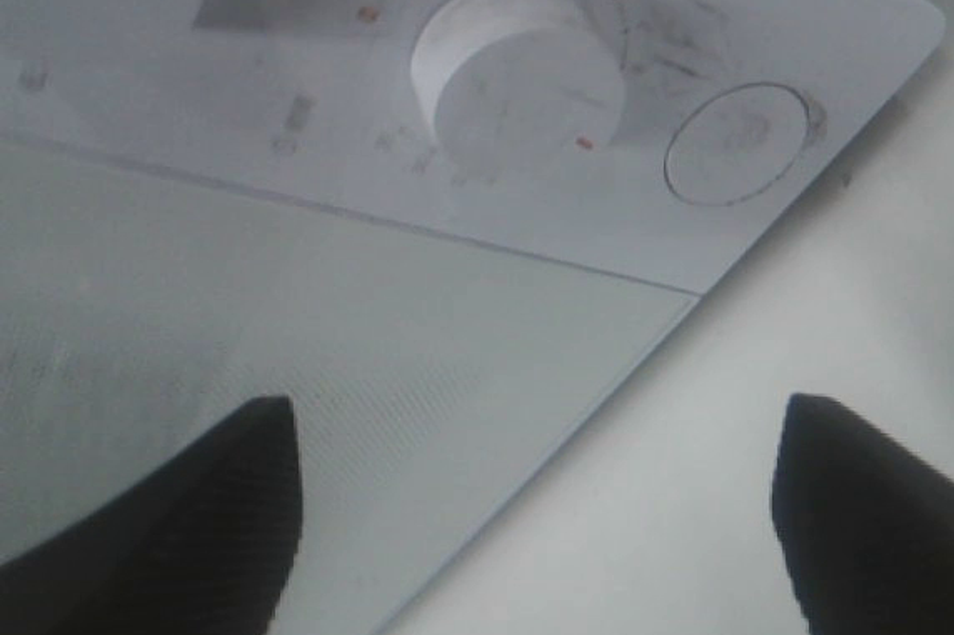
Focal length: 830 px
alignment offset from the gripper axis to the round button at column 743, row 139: 2 in to the right, 1 in up
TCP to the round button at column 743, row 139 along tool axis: 3 in
